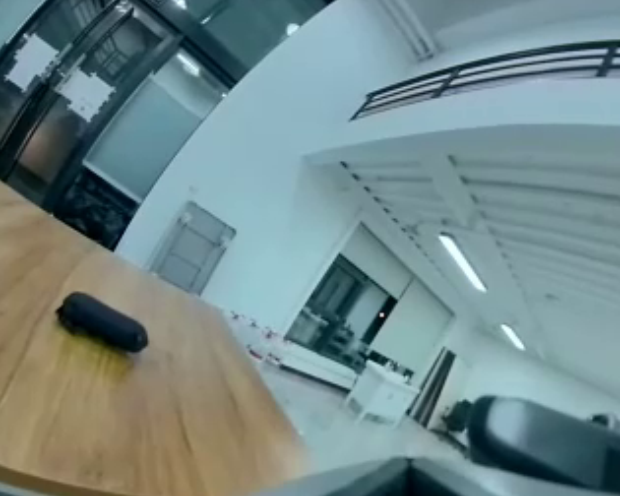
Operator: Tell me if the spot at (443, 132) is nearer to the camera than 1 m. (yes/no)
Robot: No.
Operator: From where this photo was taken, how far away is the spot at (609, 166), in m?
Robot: About 1.1 m.
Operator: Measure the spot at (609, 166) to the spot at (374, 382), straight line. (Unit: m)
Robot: About 3.4 m.
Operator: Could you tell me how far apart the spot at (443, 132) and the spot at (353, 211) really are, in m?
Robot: About 2.2 m.
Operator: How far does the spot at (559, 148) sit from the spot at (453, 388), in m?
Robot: About 4.9 m.
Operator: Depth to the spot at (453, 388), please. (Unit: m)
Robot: About 4.6 m.
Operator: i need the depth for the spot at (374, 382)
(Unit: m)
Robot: About 3.5 m.
